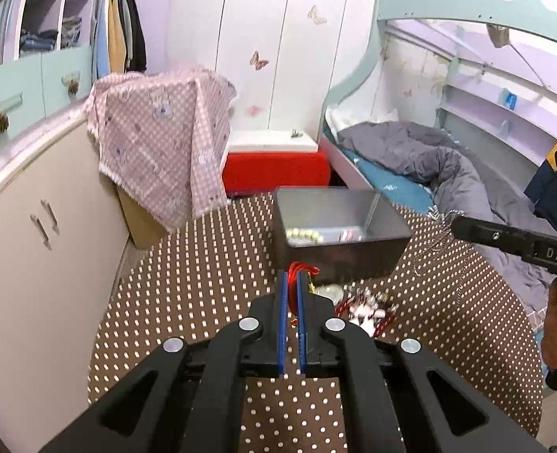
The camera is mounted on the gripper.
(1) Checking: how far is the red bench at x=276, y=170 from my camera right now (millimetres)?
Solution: 1454
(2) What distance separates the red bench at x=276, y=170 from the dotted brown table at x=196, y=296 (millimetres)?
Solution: 1289
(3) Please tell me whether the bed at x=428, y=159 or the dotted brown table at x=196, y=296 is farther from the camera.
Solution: bed
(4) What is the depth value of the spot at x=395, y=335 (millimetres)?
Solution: 213
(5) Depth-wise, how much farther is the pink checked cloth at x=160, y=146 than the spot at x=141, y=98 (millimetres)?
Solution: 125
